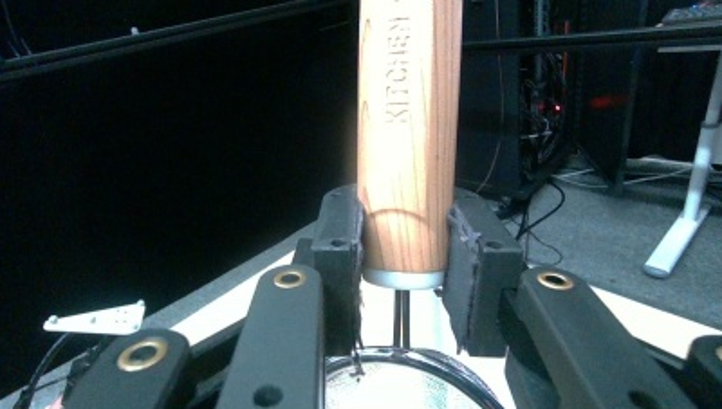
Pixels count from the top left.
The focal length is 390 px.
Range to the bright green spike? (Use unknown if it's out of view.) unknown
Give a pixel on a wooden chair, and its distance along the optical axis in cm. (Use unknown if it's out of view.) unknown
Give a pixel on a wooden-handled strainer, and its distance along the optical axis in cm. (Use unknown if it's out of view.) (408, 139), 9.1 centimetres
